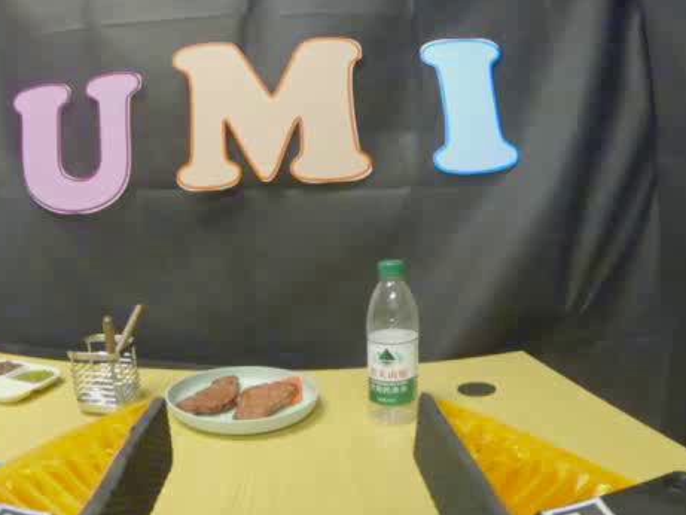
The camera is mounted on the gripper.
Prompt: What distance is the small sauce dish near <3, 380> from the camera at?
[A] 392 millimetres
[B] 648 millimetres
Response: [B] 648 millimetres

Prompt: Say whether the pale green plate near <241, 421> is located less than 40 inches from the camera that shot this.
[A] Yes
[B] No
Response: [A] Yes

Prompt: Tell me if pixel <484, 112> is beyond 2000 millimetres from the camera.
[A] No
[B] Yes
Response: [A] No

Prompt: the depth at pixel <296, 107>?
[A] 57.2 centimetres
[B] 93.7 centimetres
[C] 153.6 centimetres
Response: [B] 93.7 centimetres

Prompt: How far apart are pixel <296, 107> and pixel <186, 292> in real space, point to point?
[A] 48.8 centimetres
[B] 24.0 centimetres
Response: [A] 48.8 centimetres

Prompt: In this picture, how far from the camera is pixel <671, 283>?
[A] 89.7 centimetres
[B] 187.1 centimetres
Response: [A] 89.7 centimetres

